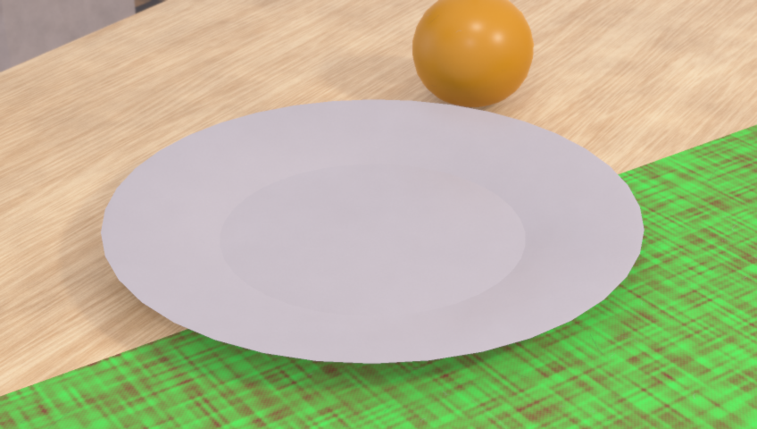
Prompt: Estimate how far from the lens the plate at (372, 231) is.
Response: 62.5 cm

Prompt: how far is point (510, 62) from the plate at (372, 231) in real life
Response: 15.4 cm

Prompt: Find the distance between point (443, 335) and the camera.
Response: 53.2 cm

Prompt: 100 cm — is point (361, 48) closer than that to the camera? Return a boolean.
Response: true

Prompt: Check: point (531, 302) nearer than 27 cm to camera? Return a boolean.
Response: false

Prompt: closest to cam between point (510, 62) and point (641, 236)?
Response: point (641, 236)

